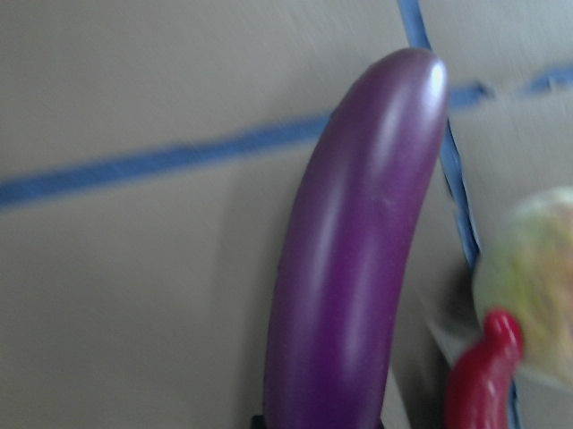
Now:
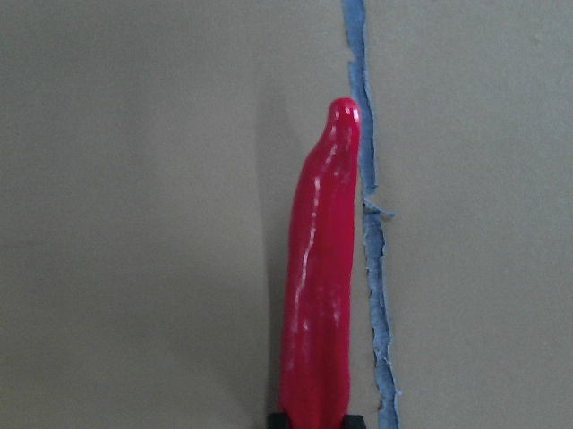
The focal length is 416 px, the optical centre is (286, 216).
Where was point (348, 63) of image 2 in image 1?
[454, 213]
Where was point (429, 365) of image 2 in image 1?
out of view
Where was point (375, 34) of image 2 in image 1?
[473, 180]
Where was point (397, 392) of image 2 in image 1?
out of view
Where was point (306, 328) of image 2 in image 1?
out of view
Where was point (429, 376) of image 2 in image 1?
out of view
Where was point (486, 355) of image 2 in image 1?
out of view
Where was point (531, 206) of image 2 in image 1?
out of view
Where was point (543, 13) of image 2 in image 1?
out of view
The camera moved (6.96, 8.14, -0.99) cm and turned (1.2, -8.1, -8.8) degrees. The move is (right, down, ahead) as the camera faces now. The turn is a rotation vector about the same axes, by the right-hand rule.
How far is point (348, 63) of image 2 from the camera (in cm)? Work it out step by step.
Match in image 1: (454, 213)
Lens distortion: small
With the camera's turn undone = (454, 213) rotated by (-1.2, 8.1, 8.8) degrees = (525, 254)
Disparity in y = 254 - 63 = 191 px
Pixels from centre = 254 - 216 = 38 px
Depth = (focal length * move down - pixels from centre * move ahead) / disparity = (416 * 8.14 - 38 * (-0.99)) / 191 = (3386.24 - (-37.62)) / 191 = 3423.86 / 191 = 17.9 cm
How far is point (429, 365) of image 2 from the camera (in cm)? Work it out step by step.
Match in image 1: out of view, so can't triangulate
Depth by eye ≈ 17.3 cm
